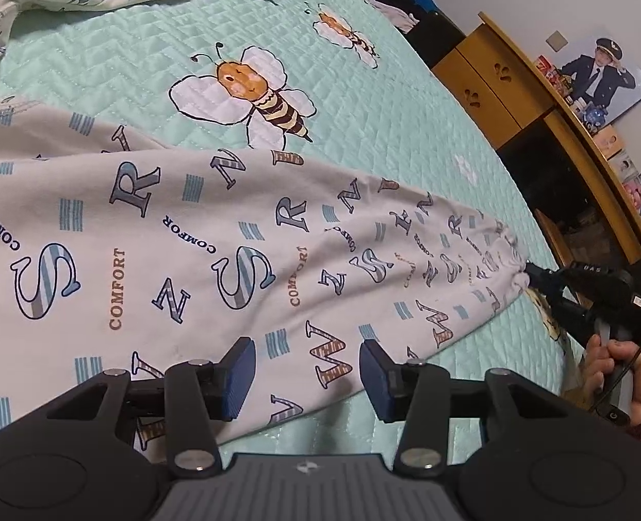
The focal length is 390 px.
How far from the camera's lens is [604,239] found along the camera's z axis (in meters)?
1.091

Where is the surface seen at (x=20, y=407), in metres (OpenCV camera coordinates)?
(-0.094, 0.047, 0.086)

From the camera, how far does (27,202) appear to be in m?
0.116

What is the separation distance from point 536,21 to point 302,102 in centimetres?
188.5

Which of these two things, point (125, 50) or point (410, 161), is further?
point (410, 161)

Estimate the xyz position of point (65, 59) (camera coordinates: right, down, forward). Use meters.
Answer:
(-0.149, -0.118, 0.166)

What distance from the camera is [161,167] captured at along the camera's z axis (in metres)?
0.155

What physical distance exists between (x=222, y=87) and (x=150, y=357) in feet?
0.641

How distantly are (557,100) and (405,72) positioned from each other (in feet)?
2.568

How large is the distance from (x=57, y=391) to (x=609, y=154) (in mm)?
1869

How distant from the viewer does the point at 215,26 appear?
0.293 metres

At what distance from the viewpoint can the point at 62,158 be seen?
130mm

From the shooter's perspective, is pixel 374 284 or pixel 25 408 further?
pixel 374 284

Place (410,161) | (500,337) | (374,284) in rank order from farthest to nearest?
(410,161)
(500,337)
(374,284)

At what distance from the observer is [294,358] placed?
6.48 inches

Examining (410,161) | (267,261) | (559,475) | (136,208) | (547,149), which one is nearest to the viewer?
(559,475)

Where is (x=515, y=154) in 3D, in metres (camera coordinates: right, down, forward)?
(0.709, -0.379, 1.226)

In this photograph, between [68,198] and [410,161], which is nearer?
[68,198]

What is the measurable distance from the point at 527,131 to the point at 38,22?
1352 mm

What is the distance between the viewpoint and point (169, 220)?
16.1 cm

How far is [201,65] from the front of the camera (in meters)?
0.241

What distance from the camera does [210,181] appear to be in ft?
0.567

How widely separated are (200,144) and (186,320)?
0.108 meters
